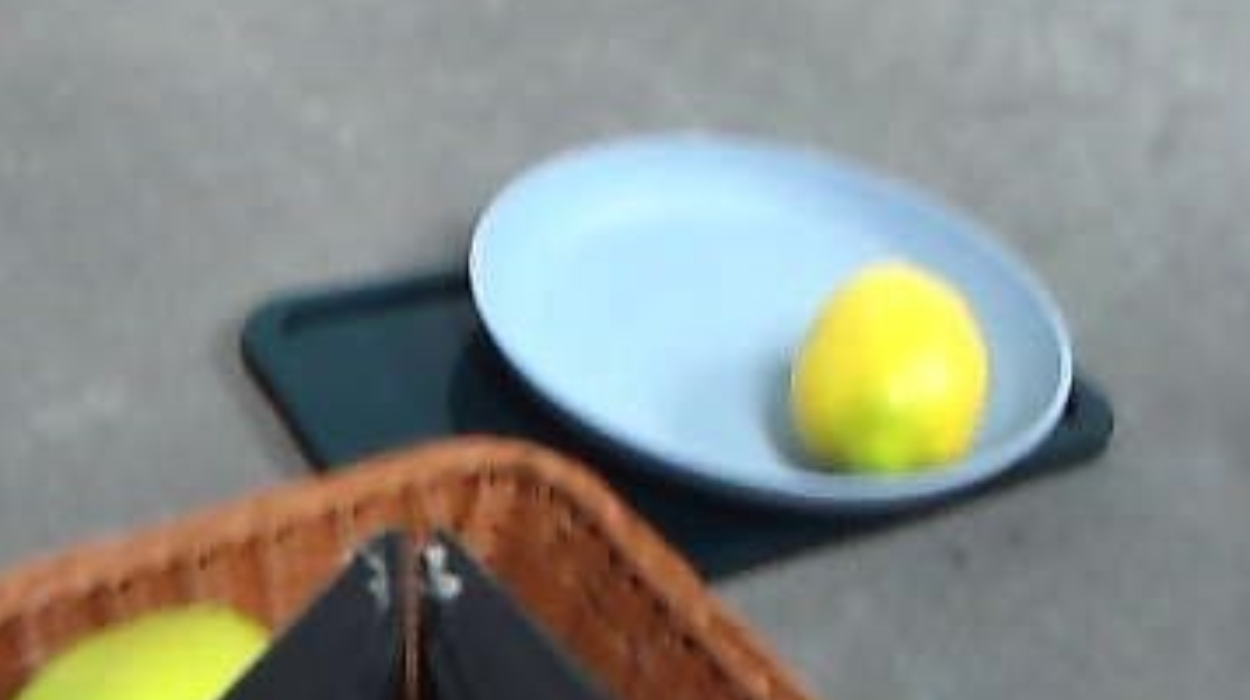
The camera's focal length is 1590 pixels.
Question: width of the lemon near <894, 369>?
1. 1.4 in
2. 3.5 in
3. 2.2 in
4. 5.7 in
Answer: 3

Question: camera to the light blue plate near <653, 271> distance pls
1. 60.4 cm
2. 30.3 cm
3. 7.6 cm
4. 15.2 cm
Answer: 1

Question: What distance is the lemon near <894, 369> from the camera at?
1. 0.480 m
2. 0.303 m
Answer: 1

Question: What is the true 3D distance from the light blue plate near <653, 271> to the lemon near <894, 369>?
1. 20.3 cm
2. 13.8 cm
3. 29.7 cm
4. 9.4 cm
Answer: 2

